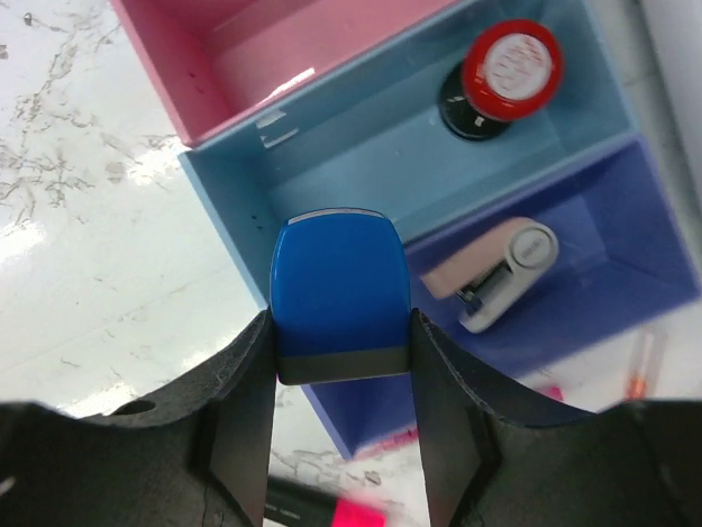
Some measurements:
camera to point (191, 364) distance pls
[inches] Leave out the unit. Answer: 10.8
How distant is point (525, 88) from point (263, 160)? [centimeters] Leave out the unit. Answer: 14.2
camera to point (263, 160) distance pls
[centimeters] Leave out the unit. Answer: 24.6
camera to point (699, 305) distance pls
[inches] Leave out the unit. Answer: 9.7
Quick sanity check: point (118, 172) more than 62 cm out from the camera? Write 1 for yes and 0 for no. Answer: 0
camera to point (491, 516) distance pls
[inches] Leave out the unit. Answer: 2.8
